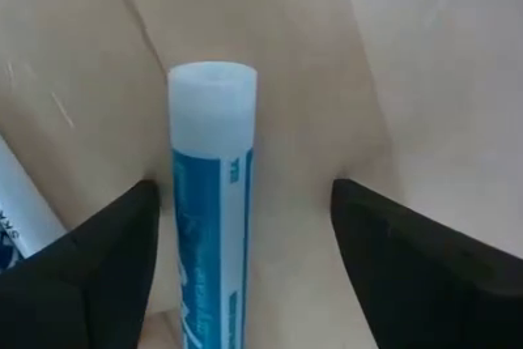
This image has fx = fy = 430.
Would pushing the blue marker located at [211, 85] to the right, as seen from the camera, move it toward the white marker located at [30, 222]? no
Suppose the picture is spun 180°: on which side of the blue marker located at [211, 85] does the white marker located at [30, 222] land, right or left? right
